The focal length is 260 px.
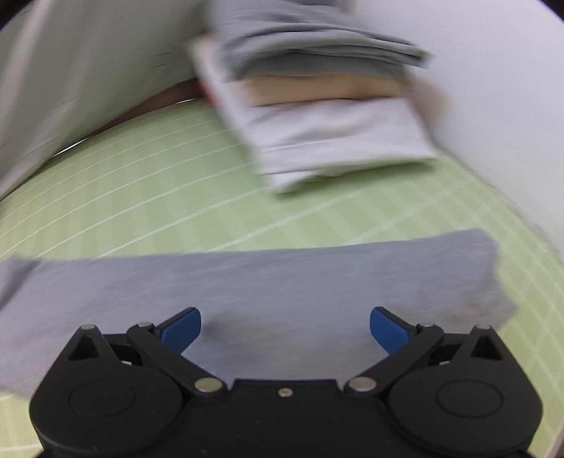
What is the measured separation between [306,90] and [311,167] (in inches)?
3.30

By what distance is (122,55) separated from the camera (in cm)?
24.8

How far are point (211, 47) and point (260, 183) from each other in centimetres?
24.2

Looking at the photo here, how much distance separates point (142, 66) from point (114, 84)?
0.171ft

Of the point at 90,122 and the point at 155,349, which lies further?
the point at 90,122

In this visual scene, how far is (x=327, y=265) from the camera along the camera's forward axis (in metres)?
0.192

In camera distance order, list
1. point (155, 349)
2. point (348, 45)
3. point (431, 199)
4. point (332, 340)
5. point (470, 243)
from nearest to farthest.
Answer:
point (155, 349) < point (332, 340) < point (348, 45) < point (470, 243) < point (431, 199)

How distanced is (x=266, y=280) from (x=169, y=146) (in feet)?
0.799

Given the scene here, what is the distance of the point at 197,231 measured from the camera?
210 mm

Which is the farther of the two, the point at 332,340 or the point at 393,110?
the point at 393,110

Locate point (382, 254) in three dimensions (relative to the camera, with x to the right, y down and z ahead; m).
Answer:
(0.075, 0.007, 0.200)

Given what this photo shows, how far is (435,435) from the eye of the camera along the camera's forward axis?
3.5cm

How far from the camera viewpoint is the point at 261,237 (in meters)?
0.208

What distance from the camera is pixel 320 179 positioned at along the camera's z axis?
260 mm

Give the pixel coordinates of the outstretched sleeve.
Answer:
(247, 282)

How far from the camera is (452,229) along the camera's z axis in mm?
225

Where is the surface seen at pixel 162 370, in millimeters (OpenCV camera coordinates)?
(-35, 34, 61)

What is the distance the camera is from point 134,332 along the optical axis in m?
0.077
